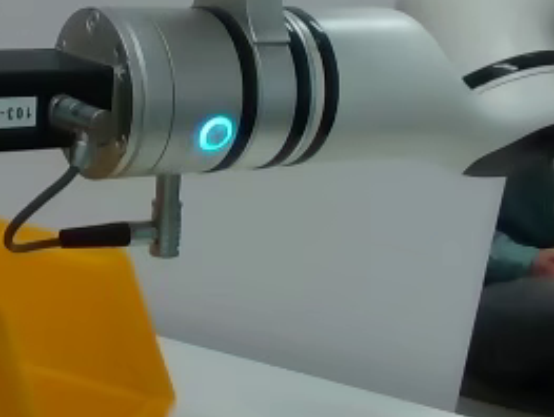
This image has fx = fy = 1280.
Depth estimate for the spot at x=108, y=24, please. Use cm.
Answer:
Approx. 40.7 centimeters
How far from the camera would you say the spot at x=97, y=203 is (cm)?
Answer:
Approx. 94.0 centimeters
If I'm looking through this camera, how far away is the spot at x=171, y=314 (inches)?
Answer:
Approx. 37.1 inches
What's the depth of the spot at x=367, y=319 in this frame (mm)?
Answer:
Approx. 920 millimeters
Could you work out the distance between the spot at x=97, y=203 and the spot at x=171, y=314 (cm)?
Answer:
Approx. 9.9 centimeters
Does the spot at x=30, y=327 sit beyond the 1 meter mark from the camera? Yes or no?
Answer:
No
